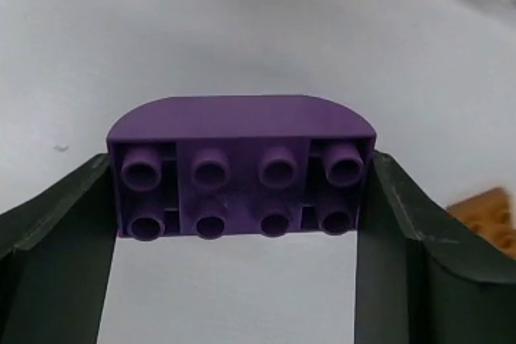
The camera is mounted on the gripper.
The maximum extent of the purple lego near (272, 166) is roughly 6.2 cm.
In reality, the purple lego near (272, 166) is 3.5 cm wide.
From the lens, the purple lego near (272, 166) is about 13.7 cm away.
